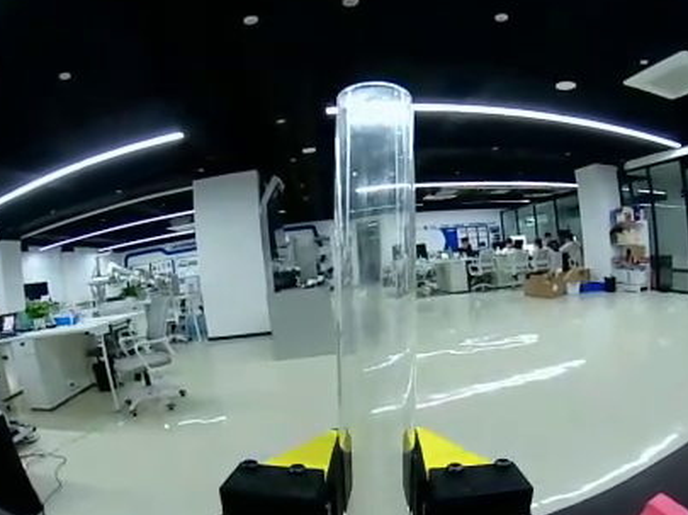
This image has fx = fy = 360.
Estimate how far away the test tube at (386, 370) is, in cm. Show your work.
Real size ~ 2.0 cm
Edge pixels: (338, 370), (413, 370)
Apparent size = 413 - 338 = 75 px
Depth = focal length * real size / apparent size = 360 * 2.0 / 75 = 9.6 cm
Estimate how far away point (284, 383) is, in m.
3.02
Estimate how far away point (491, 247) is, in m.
5.81
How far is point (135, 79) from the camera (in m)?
2.19
